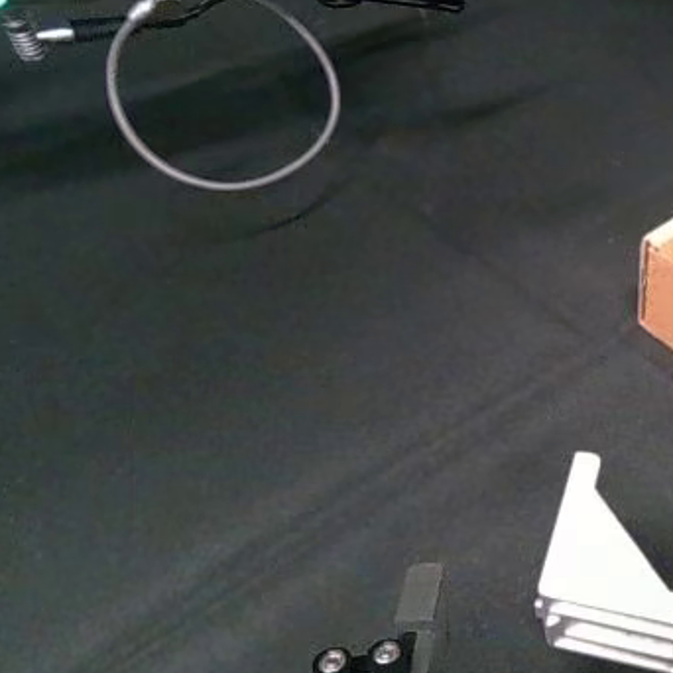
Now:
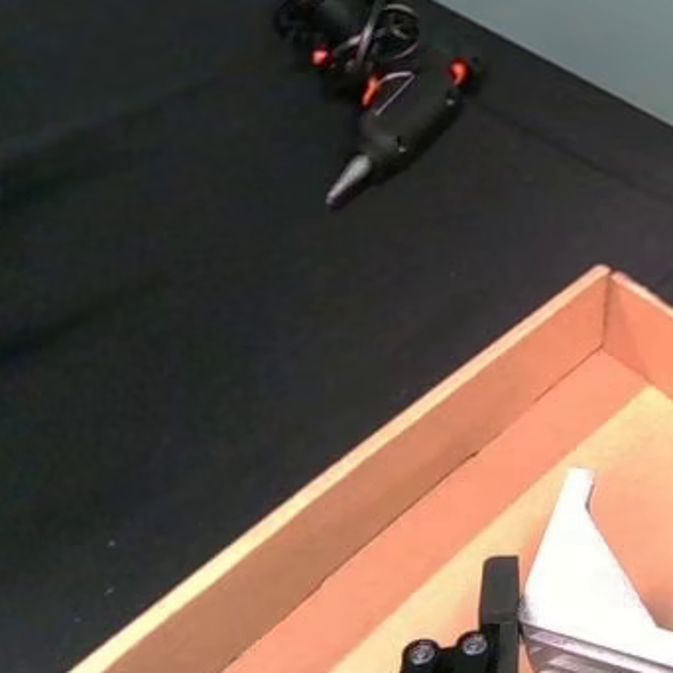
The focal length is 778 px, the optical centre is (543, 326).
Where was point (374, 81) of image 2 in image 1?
out of view
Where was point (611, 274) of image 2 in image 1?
out of view
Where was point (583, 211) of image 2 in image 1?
out of view
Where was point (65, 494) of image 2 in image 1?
[553, 193]
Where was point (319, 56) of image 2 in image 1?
out of view
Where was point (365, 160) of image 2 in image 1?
out of view
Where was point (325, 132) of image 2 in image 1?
out of view
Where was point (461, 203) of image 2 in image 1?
out of view
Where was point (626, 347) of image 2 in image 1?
out of view
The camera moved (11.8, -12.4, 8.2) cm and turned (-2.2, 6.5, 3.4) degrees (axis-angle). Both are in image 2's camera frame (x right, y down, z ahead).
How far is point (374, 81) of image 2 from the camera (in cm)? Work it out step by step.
Match in image 1: out of view, so can't triangulate
Estimated depth ≈ 37.4 cm
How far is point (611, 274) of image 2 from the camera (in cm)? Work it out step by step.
Match in image 1: out of view, so can't triangulate
Estimated depth ≈ 26.6 cm
